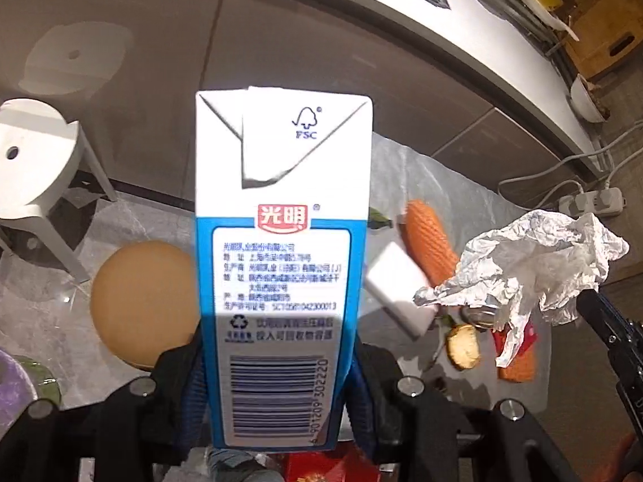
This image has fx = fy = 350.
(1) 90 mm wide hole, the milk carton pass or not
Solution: yes
